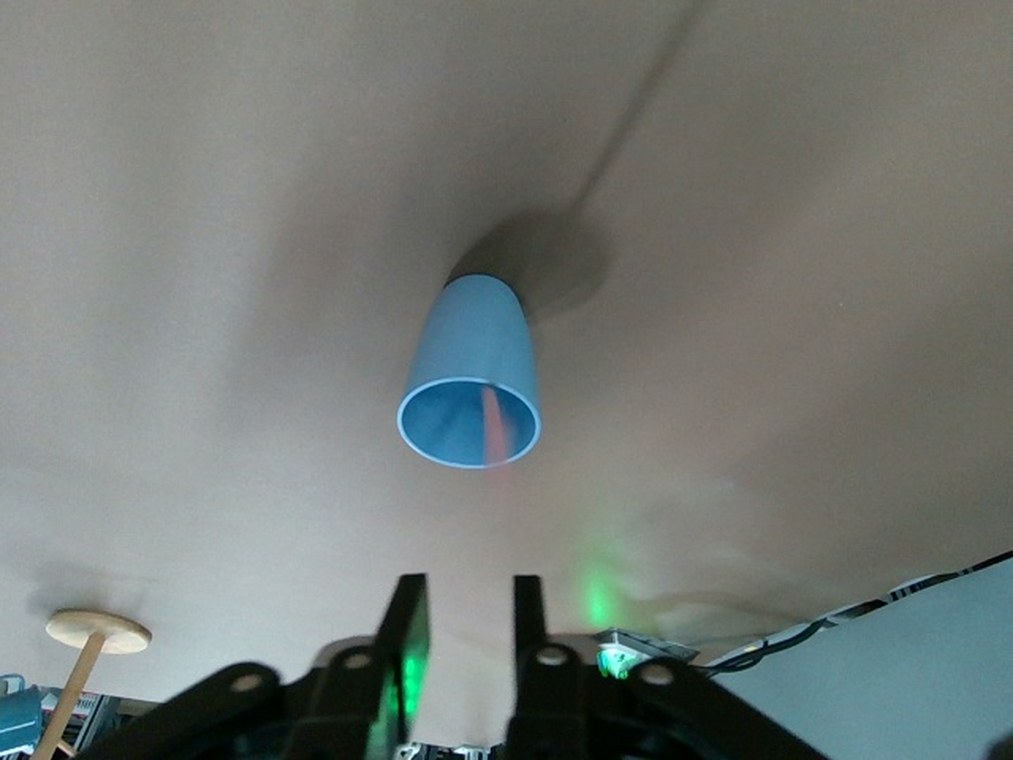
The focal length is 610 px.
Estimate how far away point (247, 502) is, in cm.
58.8
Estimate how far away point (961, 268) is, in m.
0.372
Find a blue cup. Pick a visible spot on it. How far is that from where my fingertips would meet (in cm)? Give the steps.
Where the fingertips would meet: at (469, 605), depth ≈ 16.4 cm
Blue cup: at (477, 339), depth ≈ 32.1 cm
Forward = object depth - fingertip depth = 32.1 - 16.4 = 15.7 cm
Right of the fingertips ≈ -0.6 cm
Down from the fingertips ≈ -8.2 cm
Total distance = sqrt(forward^2 + right^2 + down^2) = sqrt(15.7^2 + (-0.6)^2 + (-8.2)^2) = 17.7 cm
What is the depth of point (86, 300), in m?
0.404
